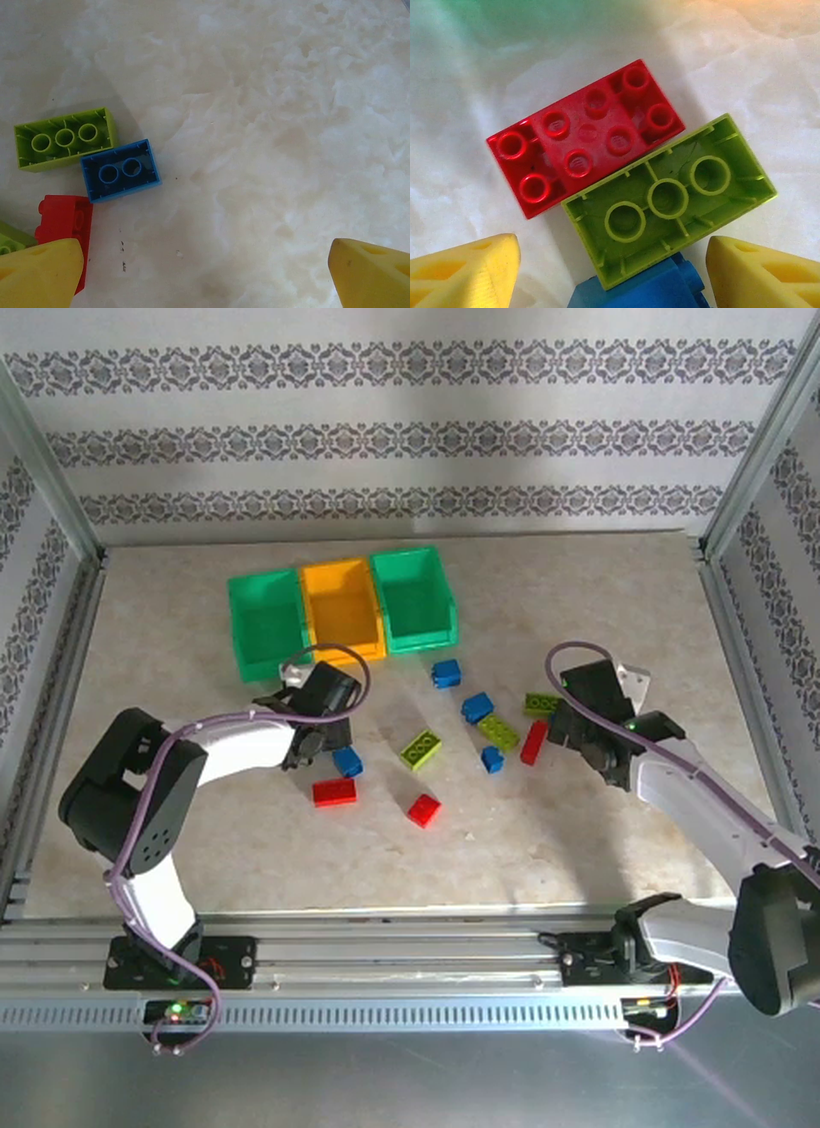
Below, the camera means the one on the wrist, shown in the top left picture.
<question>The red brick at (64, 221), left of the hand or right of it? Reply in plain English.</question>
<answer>Should be left.</answer>
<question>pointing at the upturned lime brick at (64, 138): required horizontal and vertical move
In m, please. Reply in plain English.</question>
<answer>Adjust 0.101 m left and 0.006 m up.</answer>
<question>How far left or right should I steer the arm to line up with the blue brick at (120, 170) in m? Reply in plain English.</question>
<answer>For the blue brick at (120, 170): 0.059 m left.</answer>
